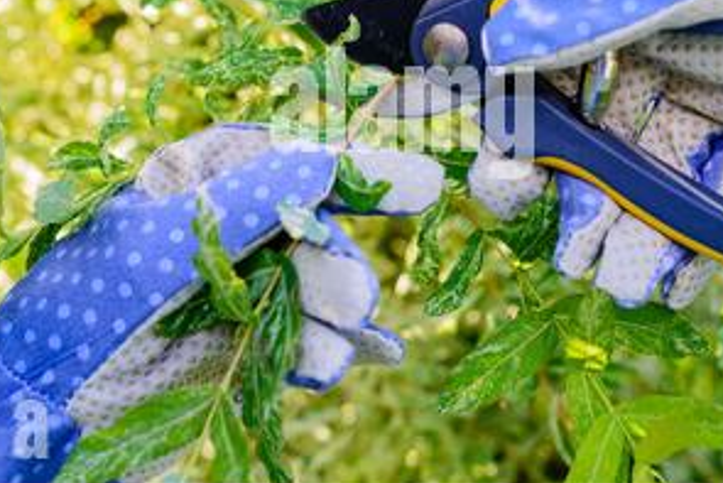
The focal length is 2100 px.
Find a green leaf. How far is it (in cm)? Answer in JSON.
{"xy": [270, 356], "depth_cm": 62.4}
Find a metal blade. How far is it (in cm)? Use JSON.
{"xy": [373, 23], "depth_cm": 68.2}
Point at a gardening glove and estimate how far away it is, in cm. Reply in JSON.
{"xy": [699, 138], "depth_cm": 67.1}
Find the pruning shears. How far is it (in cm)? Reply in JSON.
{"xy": [599, 148], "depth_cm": 64.8}
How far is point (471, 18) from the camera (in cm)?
65.7
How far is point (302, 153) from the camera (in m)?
0.63
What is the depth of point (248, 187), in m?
0.63
